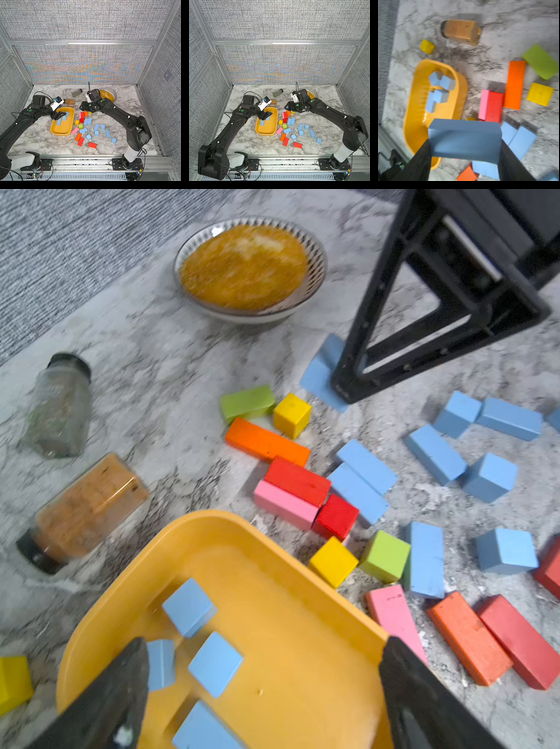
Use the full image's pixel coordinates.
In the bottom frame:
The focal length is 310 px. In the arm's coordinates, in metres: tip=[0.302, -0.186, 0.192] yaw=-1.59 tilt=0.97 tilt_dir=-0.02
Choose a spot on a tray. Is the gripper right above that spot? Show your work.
Tray: at (306, 656)
Going straight down, the gripper lands at: (259, 655)
Offset right in the image ≈ 0.037 m
Offset up in the image ≈ 0.000 m
Image right, in the arm's axes = (cos(yaw), sin(yaw)) = (cos(-1.59), sin(-1.59)) = (-0.019, -1.000)
Image up, in the arm's axes = (-sin(yaw), cos(yaw)) = (1.000, -0.019)
Move = offset right × image right + offset up × image up = 0.037 × (-0.019, -1.000) + 0.000 × (1.000, -0.019) = (-0.001, -0.037) m
Target = tip + move = (0.302, -0.186) + (-0.001, -0.037) = (0.301, -0.223) m
Distance to move = √((-0.001)² + (-0.037)²) = 0.037 m
Lined up (within 0.02 m)? 0.037 ≥ 0.02, so no
